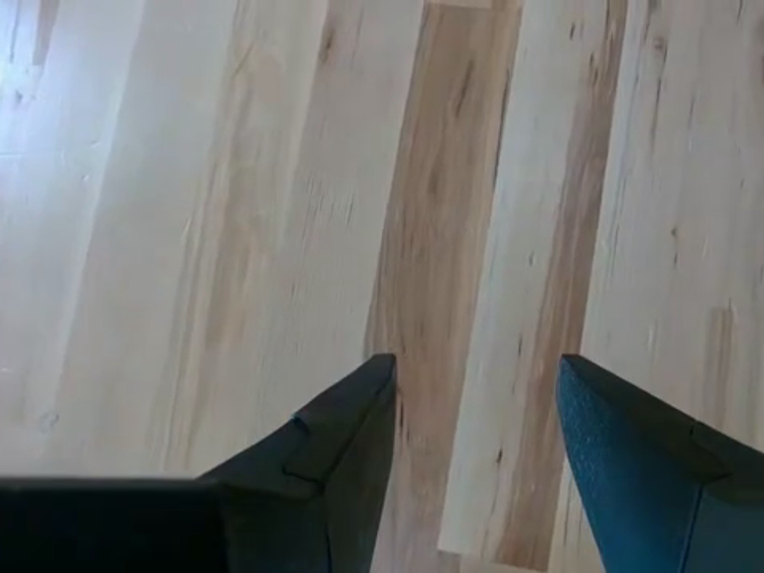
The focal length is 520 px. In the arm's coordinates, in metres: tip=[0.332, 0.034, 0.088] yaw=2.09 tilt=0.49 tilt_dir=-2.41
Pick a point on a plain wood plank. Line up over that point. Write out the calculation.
Plain wood plank: at (26, 89)
Spot straight below the gripper: (493, 370)
Gap right in the picture ~ -0.221 m
Gap up in the picture ~ 0.134 m
Picture right, in the arm's axes = (cos(yaw), sin(yaw)) = (cos(2.09), sin(2.09)) = (-0.496, 0.868)
Picture up, in the arm's axes = (-sin(yaw), cos(yaw)) = (-0.868, -0.496)
Move = gap right * picture right + gap up * picture up = -0.221 * (-0.496, 0.868) + 0.134 * (-0.868, -0.496) = (-0.007, -0.258) m
New position = tip + move = (0.332, 0.034) + (-0.007, -0.258) = (0.325, -0.224) m
Length of the move = sqrt((-0.007)**2 + (-0.258)**2) = 0.258 m
Lined up before moving (within 0.02 m)? 0.258 >= 0.02, so no
